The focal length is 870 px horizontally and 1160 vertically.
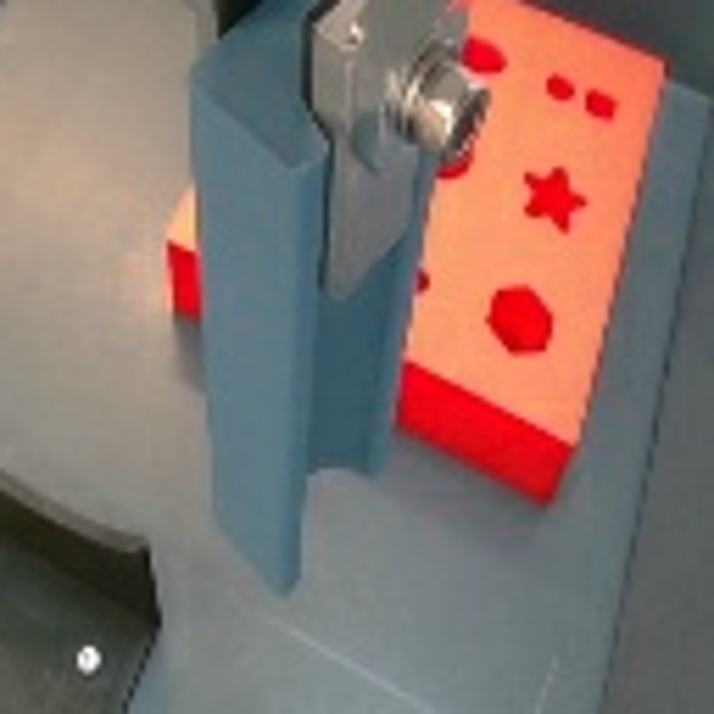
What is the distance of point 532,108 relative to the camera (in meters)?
0.54

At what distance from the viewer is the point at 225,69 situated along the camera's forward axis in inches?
5.27

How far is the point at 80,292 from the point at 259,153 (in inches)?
16.00

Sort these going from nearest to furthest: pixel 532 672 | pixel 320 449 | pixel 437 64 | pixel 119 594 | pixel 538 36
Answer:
1. pixel 437 64
2. pixel 320 449
3. pixel 119 594
4. pixel 532 672
5. pixel 538 36

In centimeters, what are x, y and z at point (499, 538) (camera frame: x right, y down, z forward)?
(7.3, 7.2, 46.8)

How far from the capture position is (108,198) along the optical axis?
53.9 centimetres

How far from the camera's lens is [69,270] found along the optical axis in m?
0.51

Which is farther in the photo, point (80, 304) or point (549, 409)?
point (80, 304)

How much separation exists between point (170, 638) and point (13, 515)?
89mm

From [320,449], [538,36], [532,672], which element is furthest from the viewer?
[538,36]

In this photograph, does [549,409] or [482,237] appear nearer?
[549,409]

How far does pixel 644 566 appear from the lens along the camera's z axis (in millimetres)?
458

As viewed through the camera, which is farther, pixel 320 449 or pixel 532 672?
pixel 532 672

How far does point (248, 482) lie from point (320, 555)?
0.909ft

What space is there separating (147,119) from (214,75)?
46.0 cm

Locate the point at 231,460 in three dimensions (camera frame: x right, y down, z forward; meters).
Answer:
(-0.027, 0.016, 0.182)

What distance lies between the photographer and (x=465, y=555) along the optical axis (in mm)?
463

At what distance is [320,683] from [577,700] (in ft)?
0.41

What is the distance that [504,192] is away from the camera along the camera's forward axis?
0.51m

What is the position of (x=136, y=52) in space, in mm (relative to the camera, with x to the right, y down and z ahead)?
(-155, -160, 596)

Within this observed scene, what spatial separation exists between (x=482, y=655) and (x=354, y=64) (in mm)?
356

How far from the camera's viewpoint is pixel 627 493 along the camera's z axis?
488mm

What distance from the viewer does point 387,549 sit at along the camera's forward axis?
0.46 meters
